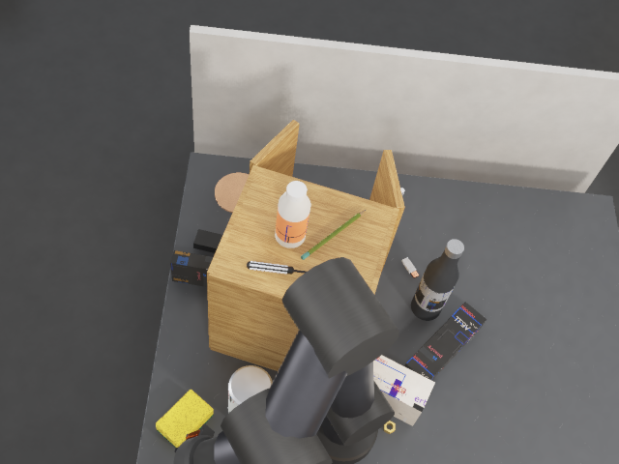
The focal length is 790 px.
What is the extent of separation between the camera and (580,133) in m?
1.74

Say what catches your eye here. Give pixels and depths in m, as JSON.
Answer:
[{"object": "block", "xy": [207, 241], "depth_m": 1.550}, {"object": "screwdriver", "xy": [272, 268], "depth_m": 1.213}, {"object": "sponge", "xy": [184, 419], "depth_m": 1.344}, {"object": "bottle", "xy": [292, 216], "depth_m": 1.173}]

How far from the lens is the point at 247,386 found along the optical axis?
130.4cm

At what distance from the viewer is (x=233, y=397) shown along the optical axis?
1294 millimetres

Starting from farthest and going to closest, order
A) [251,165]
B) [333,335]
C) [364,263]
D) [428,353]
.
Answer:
[428,353] → [251,165] → [364,263] → [333,335]

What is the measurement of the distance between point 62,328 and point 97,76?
938 mm

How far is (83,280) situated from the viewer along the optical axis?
7.433 ft

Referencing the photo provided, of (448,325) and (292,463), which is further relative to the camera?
(448,325)

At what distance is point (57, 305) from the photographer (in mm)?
2216

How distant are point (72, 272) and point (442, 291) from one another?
4.141 ft

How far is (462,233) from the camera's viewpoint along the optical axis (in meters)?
1.64

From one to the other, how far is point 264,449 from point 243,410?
0.05 meters

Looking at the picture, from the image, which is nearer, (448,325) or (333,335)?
(333,335)

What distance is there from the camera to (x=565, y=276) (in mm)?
1609

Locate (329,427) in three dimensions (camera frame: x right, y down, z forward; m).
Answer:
(0.033, 0.326, 1.310)

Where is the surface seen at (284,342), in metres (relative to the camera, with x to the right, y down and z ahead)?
(-0.042, 0.187, 1.329)

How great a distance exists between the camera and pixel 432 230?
1639mm

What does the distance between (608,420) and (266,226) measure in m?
0.74
